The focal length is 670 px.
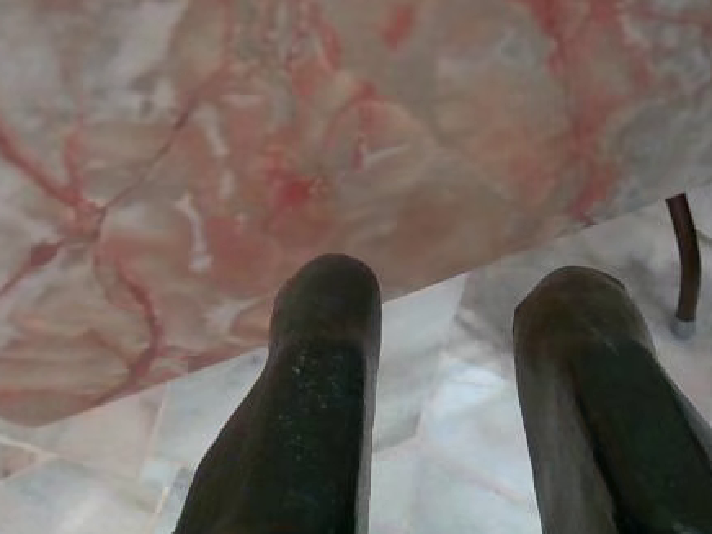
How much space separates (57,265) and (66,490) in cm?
46.1

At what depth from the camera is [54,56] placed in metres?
0.320

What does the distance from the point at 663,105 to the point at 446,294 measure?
0.411 metres

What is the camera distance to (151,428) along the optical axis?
0.804m

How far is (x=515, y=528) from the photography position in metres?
0.700

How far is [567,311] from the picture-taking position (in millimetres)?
90

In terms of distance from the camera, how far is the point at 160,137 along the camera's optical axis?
374 mm

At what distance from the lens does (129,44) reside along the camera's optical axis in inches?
12.86

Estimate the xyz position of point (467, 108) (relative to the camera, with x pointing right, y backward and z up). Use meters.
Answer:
(0.074, -0.433, 0.104)

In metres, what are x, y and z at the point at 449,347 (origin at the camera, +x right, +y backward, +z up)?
(0.117, -0.819, -0.101)

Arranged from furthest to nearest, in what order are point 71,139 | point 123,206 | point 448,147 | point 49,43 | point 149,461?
point 149,461, point 448,147, point 123,206, point 71,139, point 49,43

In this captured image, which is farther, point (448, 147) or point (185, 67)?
point (448, 147)

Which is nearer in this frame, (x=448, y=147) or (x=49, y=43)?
(x=49, y=43)

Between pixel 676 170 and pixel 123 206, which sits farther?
pixel 676 170

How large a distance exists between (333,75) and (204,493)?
343mm

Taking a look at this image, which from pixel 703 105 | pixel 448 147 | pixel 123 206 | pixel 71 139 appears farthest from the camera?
pixel 703 105

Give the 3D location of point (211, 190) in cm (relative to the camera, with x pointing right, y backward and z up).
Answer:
(-8.9, -41.7, 4.7)

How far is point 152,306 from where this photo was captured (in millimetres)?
485

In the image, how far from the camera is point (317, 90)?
38.3cm

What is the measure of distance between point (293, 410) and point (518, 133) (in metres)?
0.436

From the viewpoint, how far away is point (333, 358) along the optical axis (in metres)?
0.073

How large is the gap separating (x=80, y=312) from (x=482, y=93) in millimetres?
309

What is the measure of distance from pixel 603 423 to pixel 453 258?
0.507 m
